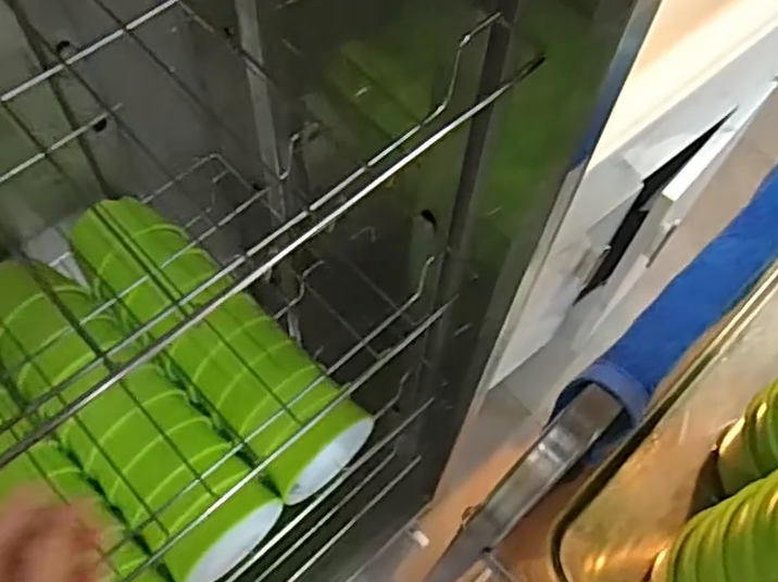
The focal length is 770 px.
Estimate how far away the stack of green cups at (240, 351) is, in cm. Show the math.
Endpoints: (82, 214), (340, 471)
True size ≈ 34.0 cm
Size in pixels = √((340 - 82)² + (471 - 214)²) = 364 px
Depth = focal length · true size / size in pixels = 770 · 34.0 / 364 = 71.9 cm
